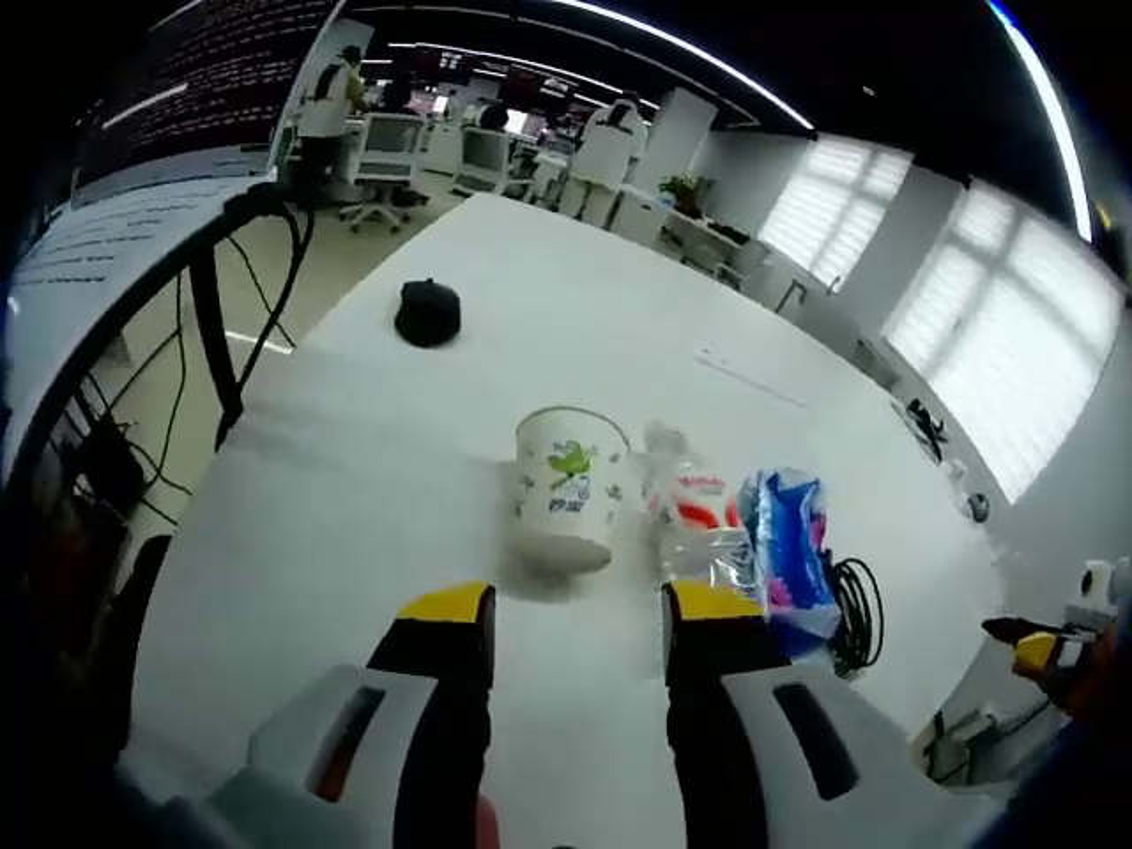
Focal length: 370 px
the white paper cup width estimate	5.8 cm.
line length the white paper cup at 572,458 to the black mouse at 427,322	20.2 cm.
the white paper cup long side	9.2 cm.
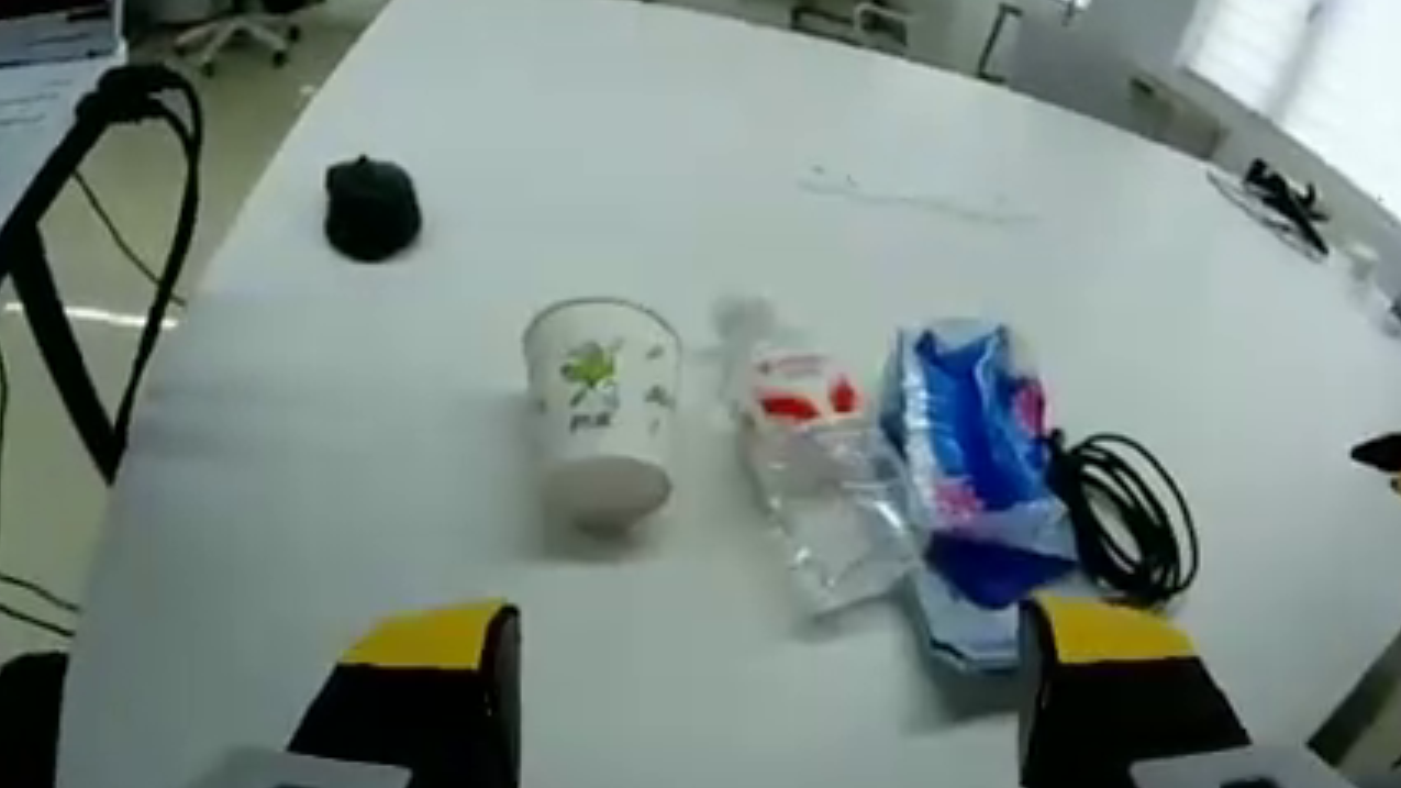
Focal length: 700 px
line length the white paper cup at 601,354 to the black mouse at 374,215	20.3 cm.
